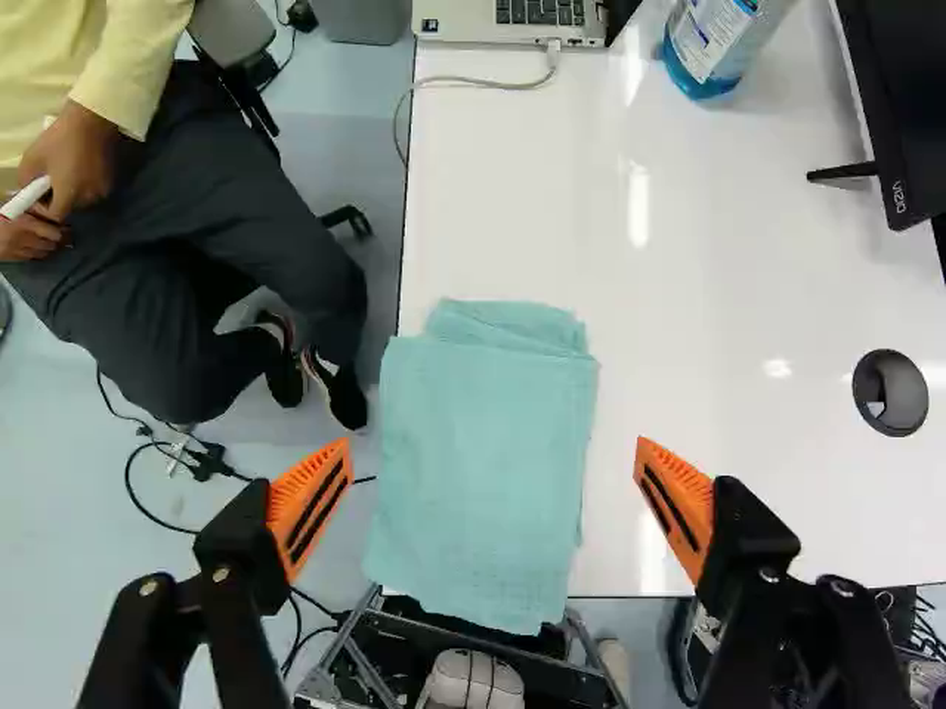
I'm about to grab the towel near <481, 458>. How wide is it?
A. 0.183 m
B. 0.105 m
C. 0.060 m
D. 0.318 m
A.
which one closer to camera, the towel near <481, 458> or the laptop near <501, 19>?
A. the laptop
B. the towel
B.
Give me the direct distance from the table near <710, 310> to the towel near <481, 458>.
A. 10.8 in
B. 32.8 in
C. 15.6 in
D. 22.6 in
A.
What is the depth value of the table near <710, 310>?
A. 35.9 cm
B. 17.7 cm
A.
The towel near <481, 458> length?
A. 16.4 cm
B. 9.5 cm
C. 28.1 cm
C.
